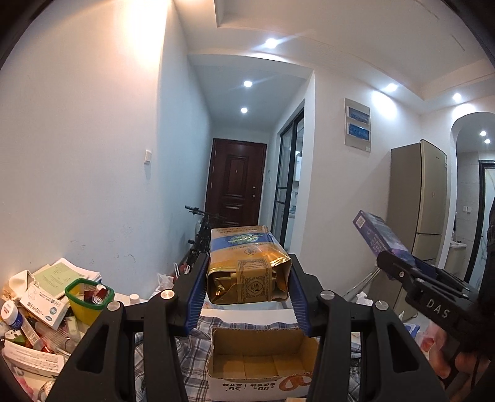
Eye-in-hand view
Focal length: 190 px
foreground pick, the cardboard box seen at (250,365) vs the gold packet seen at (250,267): gold packet
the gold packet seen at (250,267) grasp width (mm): 45
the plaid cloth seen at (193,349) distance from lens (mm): 329
